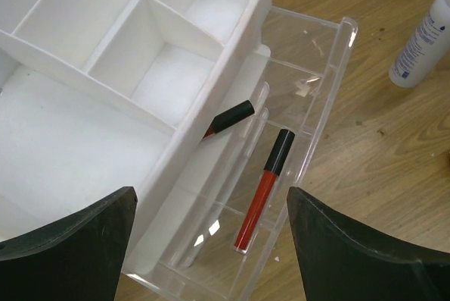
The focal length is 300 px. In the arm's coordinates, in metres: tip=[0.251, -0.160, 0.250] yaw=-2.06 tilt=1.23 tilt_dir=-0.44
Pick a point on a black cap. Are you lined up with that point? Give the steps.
Black cap: at (283, 145)
Spot straight below the gripper: (241, 236)
Error right in the image ~ 0.045 m
Error up in the image ~ 0.057 m
Image right, in the arm's axes = (cos(yaw), sin(yaw)) = (cos(-2.06), sin(-2.06)) = (-0.470, -0.883)
Image up, in the arm's axes = (-sin(yaw), cos(yaw)) = (0.883, -0.470)
Move = error right * image right + error up * image up = 0.045 * (-0.470, -0.883) + 0.057 * (0.883, -0.470) = (0.029, -0.067) m
Target = tip + move = (0.251, -0.160) + (0.029, -0.067) = (0.280, -0.227) m
Length of the move = sqrt(0.029**2 + (-0.067)**2) = 0.073 m
Lined up (within 0.02 m)? 0.073 >= 0.02, so no
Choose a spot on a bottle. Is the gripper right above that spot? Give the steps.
Bottle: at (441, 29)
Spot straight below the gripper: (241, 236)
Error right in the image ~ 0.216 m
Error up in the image ~ 0.191 m
Image right, in the arm's axes = (cos(yaw), sin(yaw)) = (cos(-2.06), sin(-2.06)) = (-0.470, -0.883)
Image up, in the arm's axes = (-sin(yaw), cos(yaw)) = (0.883, -0.470)
Move = error right * image right + error up * image up = 0.216 * (-0.470, -0.883) + 0.191 * (0.883, -0.470) = (0.067, -0.280) m
Target = tip + move = (0.251, -0.160) + (0.067, -0.280) = (0.318, -0.440) m
Length of the move = sqrt(0.067**2 + (-0.280)**2) = 0.288 m
Lined up (within 0.02 m)? 0.288 >= 0.02, so no
